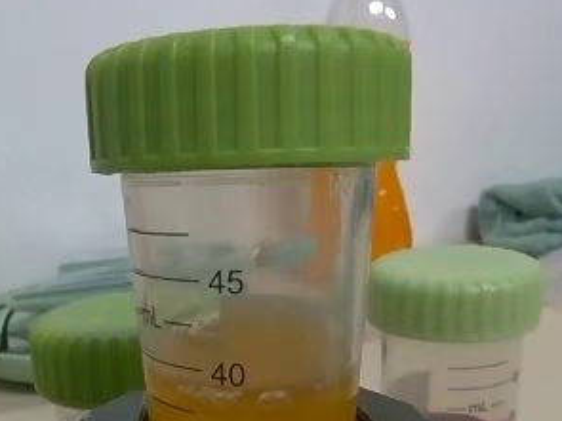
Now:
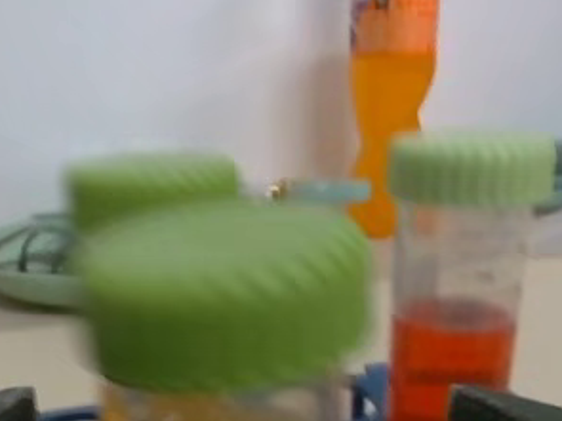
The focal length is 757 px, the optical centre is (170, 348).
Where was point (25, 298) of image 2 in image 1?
[10, 378]
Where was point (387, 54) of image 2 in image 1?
hidden
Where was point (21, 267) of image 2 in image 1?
[3, 343]
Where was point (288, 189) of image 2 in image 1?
[270, 252]
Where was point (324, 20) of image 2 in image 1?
hidden
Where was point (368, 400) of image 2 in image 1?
out of view
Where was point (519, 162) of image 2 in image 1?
[506, 291]
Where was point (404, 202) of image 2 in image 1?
[389, 331]
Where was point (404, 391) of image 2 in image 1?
out of view
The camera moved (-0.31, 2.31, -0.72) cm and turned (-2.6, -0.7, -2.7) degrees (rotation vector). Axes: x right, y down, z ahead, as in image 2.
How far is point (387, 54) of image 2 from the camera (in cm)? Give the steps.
In image 1: hidden, so can't triangulate
Depth by eye ~ 53.0 cm
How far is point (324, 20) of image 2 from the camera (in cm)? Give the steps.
In image 1: hidden, so can't triangulate
Depth by eye ~ 59.5 cm
